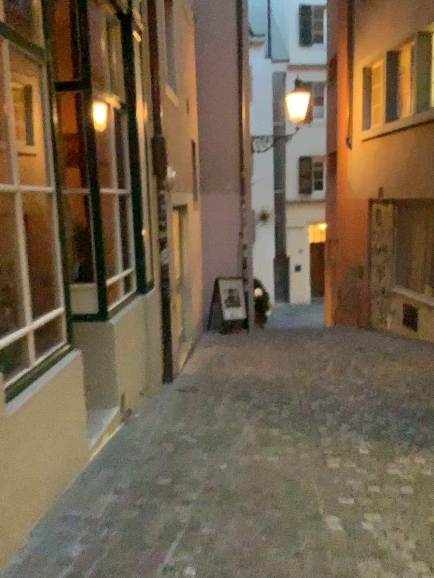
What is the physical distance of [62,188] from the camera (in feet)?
13.8

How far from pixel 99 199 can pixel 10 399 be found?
2.31 m

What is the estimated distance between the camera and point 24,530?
109 inches

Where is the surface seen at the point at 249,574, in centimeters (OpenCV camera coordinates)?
(14, 121, 252)

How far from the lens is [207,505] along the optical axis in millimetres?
3235

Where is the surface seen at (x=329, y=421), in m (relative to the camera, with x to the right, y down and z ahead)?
(0.92, 1.08, 4.87)

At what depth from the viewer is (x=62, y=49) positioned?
4.05 metres

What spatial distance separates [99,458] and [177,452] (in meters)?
0.53

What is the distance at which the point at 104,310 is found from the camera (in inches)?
192

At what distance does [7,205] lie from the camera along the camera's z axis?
3.27 meters

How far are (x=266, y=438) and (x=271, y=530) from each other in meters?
1.53

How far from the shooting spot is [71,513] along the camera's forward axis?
10.2ft

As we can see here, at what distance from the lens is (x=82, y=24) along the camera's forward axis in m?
4.38

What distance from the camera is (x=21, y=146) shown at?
3530mm

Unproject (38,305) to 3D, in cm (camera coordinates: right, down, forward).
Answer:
(-110, 10, 366)
